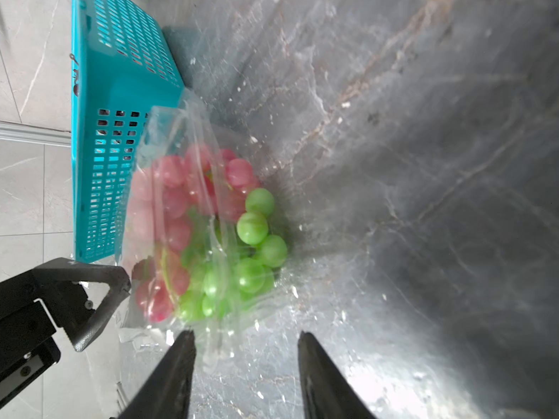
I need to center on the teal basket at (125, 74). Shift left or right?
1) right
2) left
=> 2
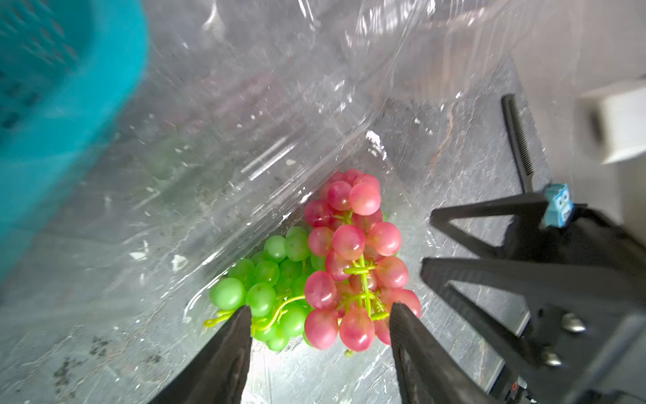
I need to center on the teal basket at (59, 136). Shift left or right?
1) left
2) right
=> 1
